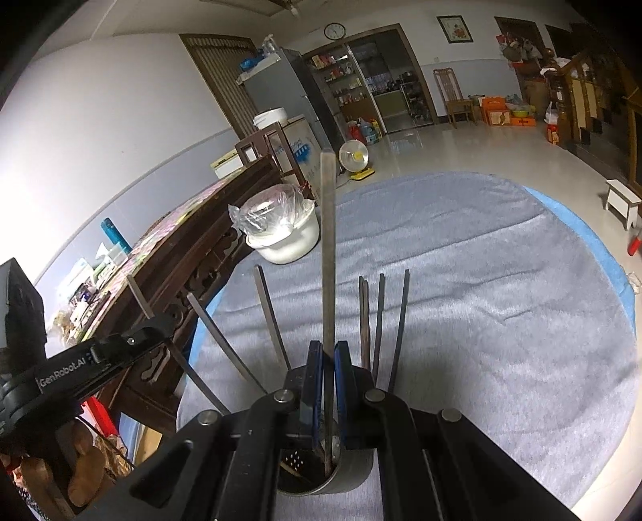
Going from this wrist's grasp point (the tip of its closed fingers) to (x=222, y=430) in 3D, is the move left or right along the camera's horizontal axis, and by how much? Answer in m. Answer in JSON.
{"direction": "left", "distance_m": 0.035}

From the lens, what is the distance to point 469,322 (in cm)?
28.0

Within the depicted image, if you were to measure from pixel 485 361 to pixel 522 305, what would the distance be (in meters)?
0.100

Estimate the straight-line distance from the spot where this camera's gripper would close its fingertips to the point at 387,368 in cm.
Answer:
18.9

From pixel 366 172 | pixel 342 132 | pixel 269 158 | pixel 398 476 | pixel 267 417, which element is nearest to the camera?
pixel 398 476

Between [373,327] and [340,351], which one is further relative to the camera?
[373,327]

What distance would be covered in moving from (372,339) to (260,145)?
62.42 inches

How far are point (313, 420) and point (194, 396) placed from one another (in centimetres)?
41.7

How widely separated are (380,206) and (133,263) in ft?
2.244

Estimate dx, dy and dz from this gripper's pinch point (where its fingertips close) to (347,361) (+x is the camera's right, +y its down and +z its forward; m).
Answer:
(0.008, -0.003, -0.027)

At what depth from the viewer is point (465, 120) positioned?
300.9cm

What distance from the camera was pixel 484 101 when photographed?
7.946ft

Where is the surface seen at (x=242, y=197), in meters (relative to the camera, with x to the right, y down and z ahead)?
(-0.276, -0.283, 0.755)

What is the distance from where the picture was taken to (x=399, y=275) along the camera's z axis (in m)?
0.395

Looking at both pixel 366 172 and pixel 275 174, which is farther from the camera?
pixel 366 172

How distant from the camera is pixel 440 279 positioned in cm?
35.1

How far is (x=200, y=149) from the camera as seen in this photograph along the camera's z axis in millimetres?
1677

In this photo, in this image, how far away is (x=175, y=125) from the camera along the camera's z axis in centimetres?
142.8

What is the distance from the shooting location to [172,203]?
1440 mm

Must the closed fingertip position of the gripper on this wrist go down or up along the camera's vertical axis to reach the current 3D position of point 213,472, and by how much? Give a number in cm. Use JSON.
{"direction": "down", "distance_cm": 1.9}

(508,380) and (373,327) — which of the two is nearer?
(508,380)

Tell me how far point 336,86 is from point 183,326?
4.619 meters

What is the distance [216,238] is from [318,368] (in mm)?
649

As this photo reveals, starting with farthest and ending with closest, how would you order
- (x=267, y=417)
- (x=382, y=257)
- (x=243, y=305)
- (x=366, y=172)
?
1. (x=366, y=172)
2. (x=243, y=305)
3. (x=382, y=257)
4. (x=267, y=417)

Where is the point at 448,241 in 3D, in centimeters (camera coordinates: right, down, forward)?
(22.1, -7.4, 40.0)

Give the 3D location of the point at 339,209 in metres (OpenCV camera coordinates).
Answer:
(0.039, -0.207, 0.676)

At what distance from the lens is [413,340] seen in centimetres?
30.1
